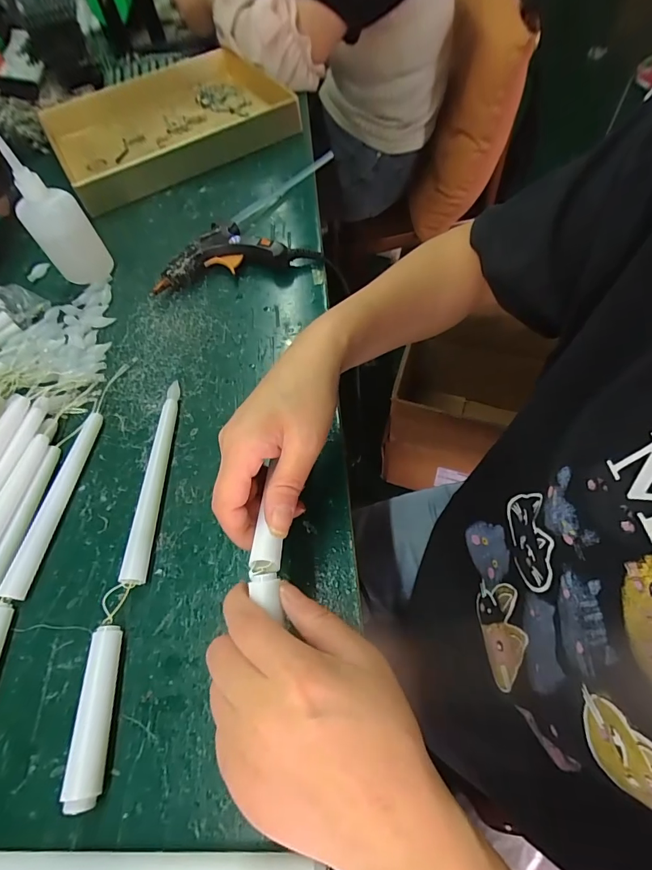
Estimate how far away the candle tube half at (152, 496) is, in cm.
31.8
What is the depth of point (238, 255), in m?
0.416
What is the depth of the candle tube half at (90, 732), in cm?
23.9
